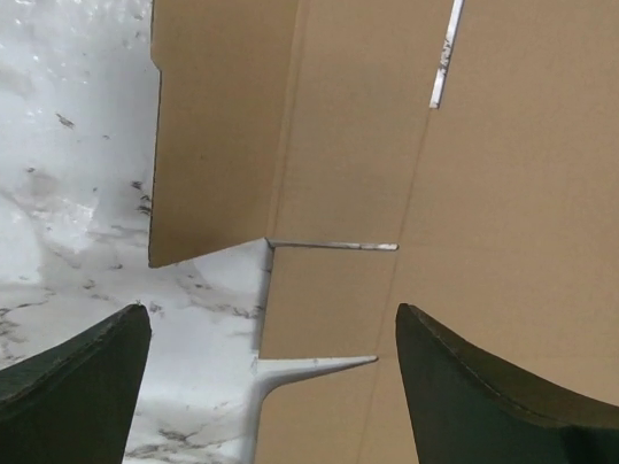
Could you estimate how far the spot at pixel (488, 49) is from the camera? Answer in m. Leave out the unit. Answer: 0.21
Could you estimate how far the slit located at (319, 366) is from the camera? Answer in m. Leave out the unit. Answer: 0.24
Could you estimate how far the spot at pixel (561, 85) is from the camera? Answer in m. Leave out the unit. Answer: 0.22
Could you estimate how far the spot at pixel (146, 400) is from the camera? Answer in m. Leave out the unit. Answer: 0.22
Could you estimate how far the spot at pixel (30, 342) is from the camera? Answer in m. Leave out the unit. Answer: 0.20
Could you estimate how far the spot at pixel (22, 288) is from the camera? Answer in m. Leave out the unit. Answer: 0.19
